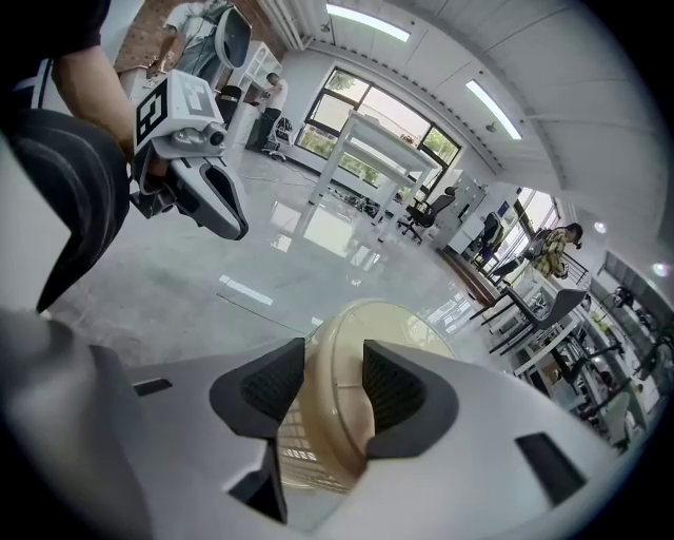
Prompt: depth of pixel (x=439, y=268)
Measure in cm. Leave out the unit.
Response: 201.1

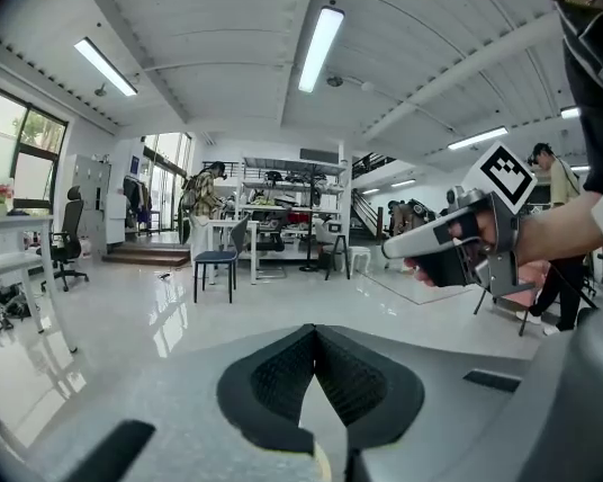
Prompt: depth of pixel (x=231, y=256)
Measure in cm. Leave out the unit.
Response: 153.2

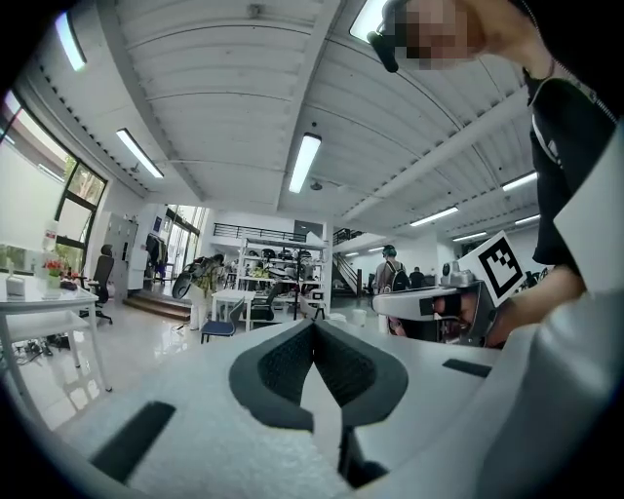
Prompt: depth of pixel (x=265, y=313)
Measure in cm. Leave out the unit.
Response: 237.5

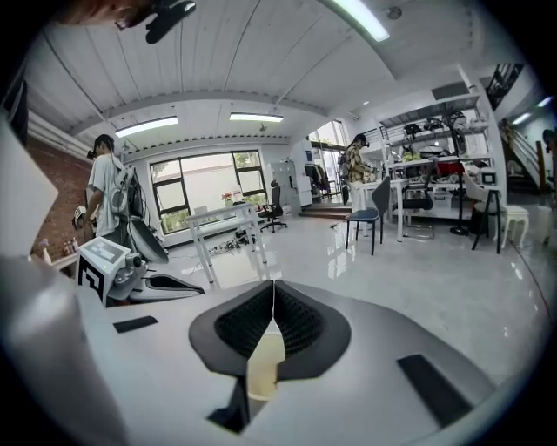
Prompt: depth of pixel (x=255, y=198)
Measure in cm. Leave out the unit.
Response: 451.8

